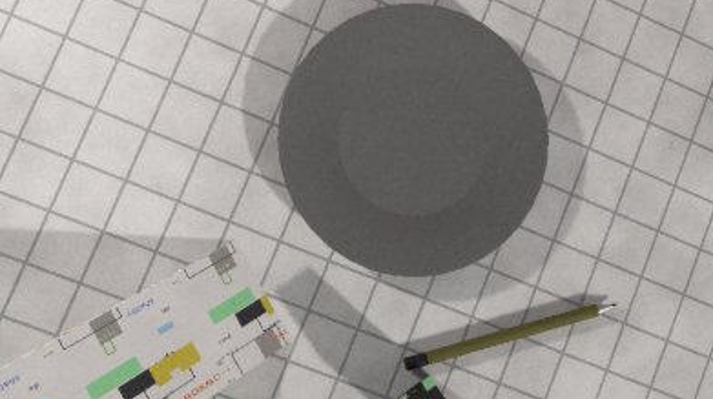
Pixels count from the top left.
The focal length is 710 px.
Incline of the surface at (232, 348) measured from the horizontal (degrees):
27°
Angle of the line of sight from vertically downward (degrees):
5°
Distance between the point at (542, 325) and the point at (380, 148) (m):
0.15 m
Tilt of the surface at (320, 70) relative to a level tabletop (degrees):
19°
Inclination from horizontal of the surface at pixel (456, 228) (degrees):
22°
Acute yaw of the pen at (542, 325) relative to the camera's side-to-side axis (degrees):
14°
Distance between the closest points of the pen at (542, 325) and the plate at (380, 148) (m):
0.05 m
